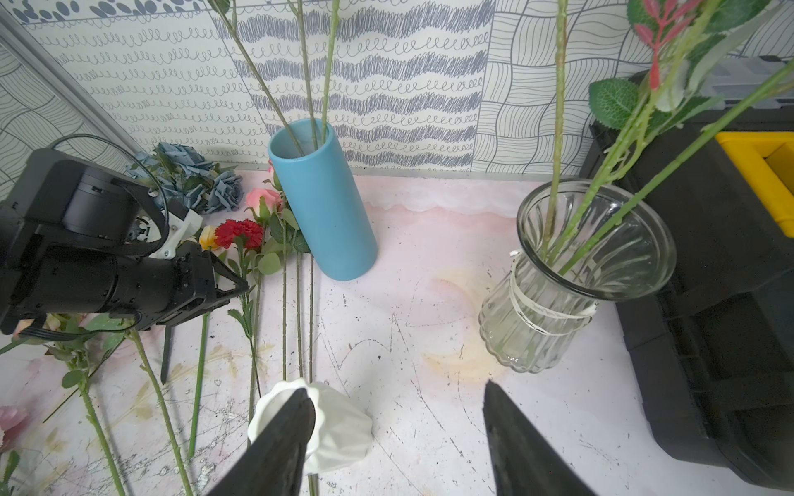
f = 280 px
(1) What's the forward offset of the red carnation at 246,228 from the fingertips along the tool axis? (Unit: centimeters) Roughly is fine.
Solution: 34 cm more.
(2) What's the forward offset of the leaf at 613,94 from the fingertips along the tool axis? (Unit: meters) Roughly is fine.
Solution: Close to 0.17 m.
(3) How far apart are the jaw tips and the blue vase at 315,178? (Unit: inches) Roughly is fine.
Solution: approx 9 in
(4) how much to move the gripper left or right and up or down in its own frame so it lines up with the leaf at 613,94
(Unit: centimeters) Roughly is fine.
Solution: The sideways and vertical offset from the gripper's axis to the leaf at 613,94 is 16 cm right and 9 cm up.
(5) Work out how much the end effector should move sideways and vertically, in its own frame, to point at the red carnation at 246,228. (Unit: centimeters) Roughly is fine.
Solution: It's 24 cm left and 9 cm down in the gripper's frame.
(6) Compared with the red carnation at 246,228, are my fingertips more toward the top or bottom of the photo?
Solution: The fingertips are closer to the bottom edge than the red carnation at 246,228.
